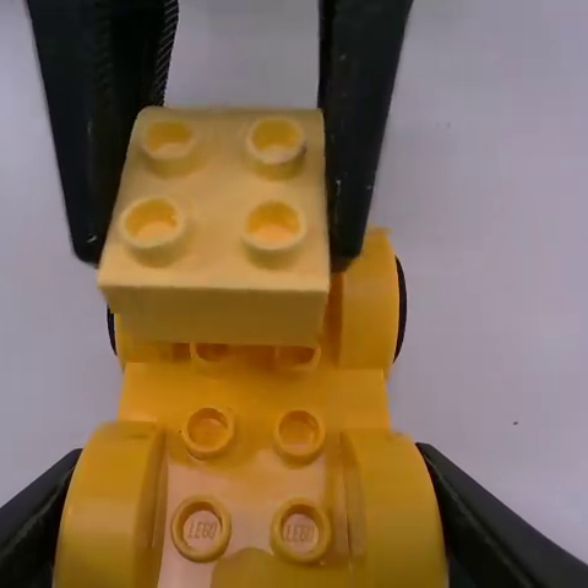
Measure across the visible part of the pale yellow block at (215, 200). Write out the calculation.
True span ≈ 3.9 cm
Edge pixels: (211, 343), (219, 108)
Span in pixels = √((219 - 211)² + (343 - 108)²) = 235 px
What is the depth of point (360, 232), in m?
0.071
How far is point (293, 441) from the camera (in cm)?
8.7
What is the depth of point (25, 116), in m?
0.176
